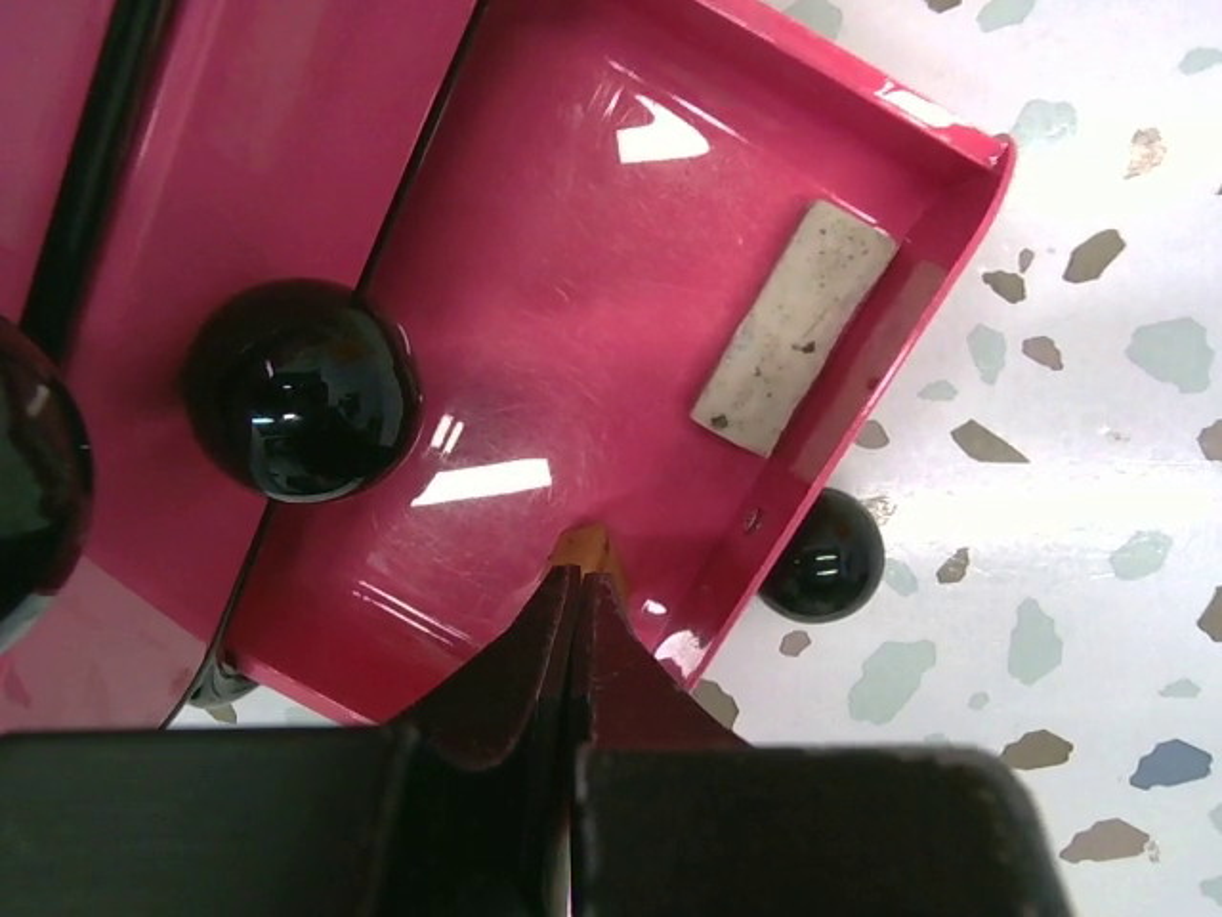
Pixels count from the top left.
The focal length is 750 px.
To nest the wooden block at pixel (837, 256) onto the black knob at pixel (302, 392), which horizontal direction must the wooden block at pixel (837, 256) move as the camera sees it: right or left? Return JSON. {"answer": "left"}
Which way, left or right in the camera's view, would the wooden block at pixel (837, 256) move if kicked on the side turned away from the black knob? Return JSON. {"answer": "left"}
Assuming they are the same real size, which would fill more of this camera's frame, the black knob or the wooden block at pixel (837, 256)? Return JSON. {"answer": "the black knob"}
